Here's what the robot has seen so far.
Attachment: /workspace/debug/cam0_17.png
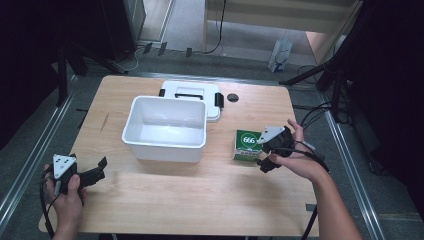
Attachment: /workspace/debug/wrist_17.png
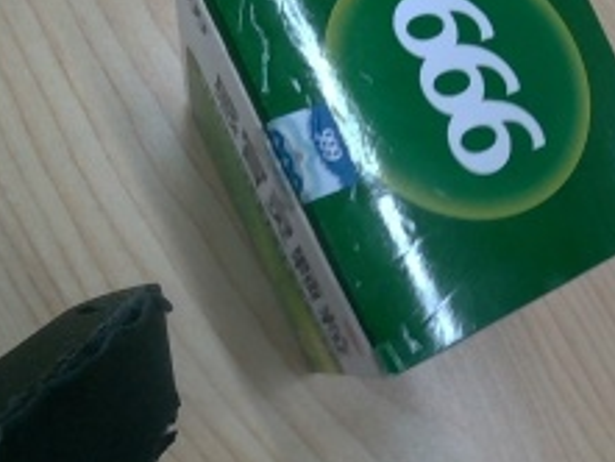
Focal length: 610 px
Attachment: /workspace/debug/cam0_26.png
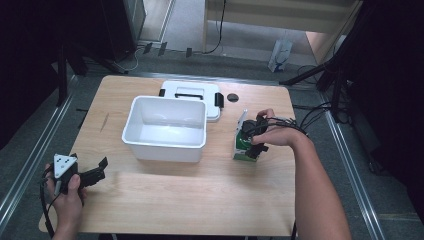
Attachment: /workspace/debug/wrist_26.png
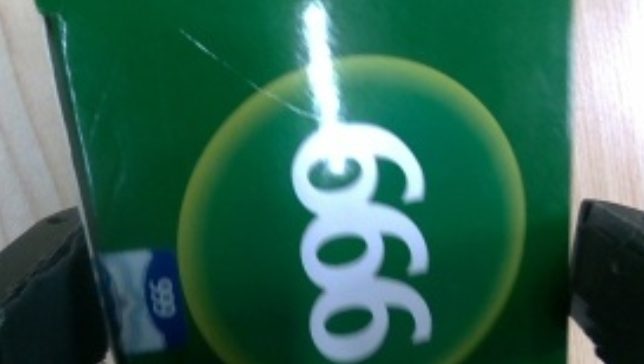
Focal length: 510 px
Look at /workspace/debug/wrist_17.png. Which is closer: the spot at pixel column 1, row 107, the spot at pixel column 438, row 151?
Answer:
The spot at pixel column 438, row 151, it seems.
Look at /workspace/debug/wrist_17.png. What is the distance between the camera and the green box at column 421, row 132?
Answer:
About 0.106 m.
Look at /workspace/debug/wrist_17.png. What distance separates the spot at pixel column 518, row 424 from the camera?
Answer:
About 0.174 m from the camera.
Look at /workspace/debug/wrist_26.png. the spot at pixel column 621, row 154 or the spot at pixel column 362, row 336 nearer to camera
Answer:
Should be the spot at pixel column 362, row 336.
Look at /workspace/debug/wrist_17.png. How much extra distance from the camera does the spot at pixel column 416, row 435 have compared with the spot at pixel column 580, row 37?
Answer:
It's 0.053 m farther away.
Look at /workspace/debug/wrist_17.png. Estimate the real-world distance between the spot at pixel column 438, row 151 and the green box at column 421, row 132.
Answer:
I'd say 0.005 m.
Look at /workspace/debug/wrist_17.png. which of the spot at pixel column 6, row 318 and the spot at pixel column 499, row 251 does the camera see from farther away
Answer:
I think the spot at pixel column 6, row 318.
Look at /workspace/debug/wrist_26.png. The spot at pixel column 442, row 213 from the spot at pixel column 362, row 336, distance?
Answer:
0.023 m
